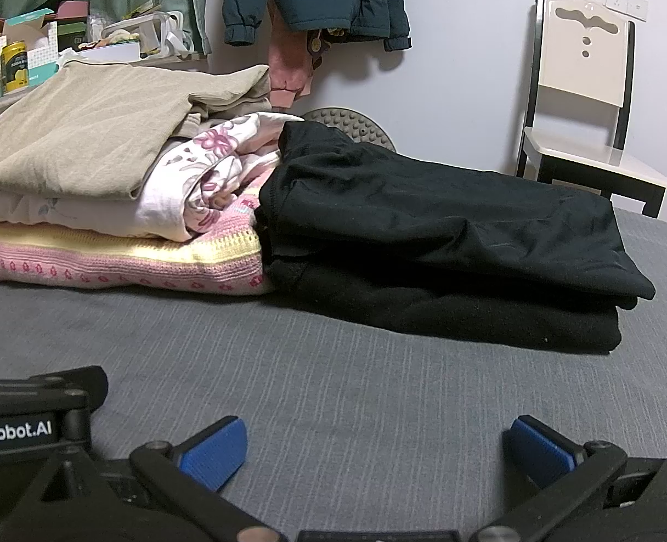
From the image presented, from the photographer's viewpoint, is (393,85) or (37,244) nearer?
(37,244)

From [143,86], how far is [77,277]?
6.22 inches

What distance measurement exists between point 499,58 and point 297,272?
1380mm

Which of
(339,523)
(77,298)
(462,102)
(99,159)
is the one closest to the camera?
(339,523)

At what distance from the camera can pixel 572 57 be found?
1.052m

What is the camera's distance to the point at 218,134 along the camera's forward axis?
210 mm

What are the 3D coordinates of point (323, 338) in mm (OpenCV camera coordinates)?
(-5, 31, 186)

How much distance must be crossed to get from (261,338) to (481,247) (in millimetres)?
107

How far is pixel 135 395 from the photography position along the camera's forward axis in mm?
157

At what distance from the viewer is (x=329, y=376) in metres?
0.166

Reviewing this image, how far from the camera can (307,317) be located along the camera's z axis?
7.84 inches

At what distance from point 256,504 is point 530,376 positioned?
124 mm

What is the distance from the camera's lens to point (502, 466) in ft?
0.407

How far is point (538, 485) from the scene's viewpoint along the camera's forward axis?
9.8cm

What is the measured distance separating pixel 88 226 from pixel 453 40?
138.4cm

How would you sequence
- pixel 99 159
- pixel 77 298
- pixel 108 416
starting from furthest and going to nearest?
pixel 77 298
pixel 99 159
pixel 108 416

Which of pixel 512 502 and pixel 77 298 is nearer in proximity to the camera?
pixel 512 502

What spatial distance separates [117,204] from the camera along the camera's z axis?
0.188 meters

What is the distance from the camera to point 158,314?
0.672ft

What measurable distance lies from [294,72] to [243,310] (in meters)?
1.152

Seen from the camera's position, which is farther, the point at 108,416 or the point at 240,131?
the point at 240,131

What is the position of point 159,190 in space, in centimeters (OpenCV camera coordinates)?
(-8.5, -4.1, 18.5)

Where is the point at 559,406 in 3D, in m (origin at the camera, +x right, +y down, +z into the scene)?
(0.093, 0.054, 0.144)
